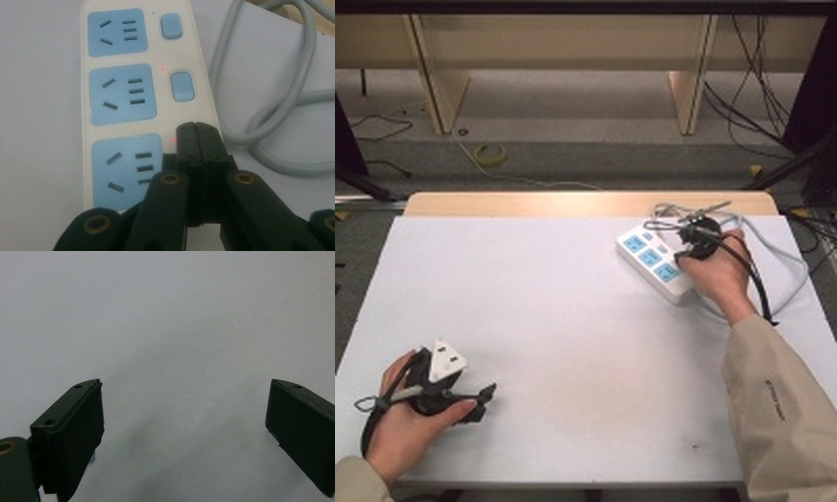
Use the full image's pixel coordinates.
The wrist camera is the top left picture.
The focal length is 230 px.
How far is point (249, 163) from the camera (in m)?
0.143
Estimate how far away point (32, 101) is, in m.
0.154
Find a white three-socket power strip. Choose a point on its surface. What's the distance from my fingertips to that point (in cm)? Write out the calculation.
Where the fingertips would meet: at (192, 139), depth ≈ 11.2 cm
White three-socket power strip: at (136, 105), depth ≈ 12.2 cm
Forward = object depth - fingertip depth = 12.2 - 11.2 = 1.0 cm
Right of the fingertips ≈ -2.9 cm
Down from the fingertips ≈ -1.7 cm
Straight-line distance = √(forward² + right² + down²) = √(1.0² + (-2.9)² + (-1.7)²) = 3.5 cm
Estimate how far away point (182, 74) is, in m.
0.129
